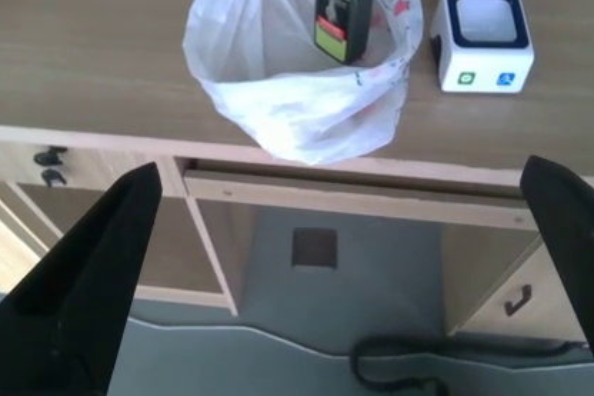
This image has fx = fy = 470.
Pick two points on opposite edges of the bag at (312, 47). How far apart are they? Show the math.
Physical size: about 26.0 cm
Edge pixels: (183, 47), (417, 47)
Size in the image = 417 - 183 = 234 px
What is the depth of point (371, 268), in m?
1.198
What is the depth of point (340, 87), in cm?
44.9
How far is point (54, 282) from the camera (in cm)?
8.7
